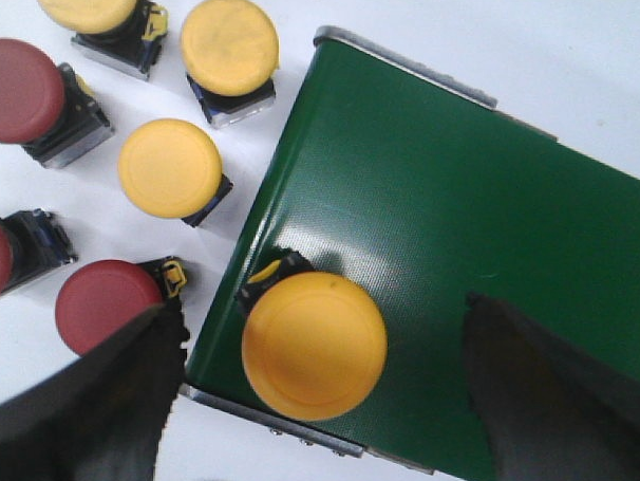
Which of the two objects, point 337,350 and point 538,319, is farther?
point 538,319

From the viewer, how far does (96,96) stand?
25.9 cm

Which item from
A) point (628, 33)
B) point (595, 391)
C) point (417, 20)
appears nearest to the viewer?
point (595, 391)

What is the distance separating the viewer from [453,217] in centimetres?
21.9

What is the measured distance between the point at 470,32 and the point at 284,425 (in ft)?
0.753

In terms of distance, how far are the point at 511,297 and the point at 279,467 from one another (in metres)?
0.152

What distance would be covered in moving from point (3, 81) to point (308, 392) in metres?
0.156

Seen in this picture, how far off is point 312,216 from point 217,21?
0.274ft

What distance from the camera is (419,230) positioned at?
21.8 cm

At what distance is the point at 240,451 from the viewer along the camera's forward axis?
0.278 m

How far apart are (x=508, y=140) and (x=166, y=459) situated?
22.8 cm

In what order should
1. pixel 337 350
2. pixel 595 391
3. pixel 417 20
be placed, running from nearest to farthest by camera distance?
pixel 595 391, pixel 337 350, pixel 417 20

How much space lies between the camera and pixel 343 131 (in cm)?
21.1

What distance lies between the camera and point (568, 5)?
0.299m

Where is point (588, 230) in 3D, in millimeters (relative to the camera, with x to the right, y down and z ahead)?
(118, -4, 228)

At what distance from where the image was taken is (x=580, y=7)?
300mm

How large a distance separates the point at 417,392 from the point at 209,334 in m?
0.089

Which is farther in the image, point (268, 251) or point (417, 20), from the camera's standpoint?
point (417, 20)

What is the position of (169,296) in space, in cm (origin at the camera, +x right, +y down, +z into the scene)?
(-6.7, 2.5, 23.4)

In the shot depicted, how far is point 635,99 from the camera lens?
0.306 meters

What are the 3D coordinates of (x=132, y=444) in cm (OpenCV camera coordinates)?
(-3.3, 3.6, 9.5)

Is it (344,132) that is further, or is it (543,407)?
(344,132)

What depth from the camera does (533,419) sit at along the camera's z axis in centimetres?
9.1
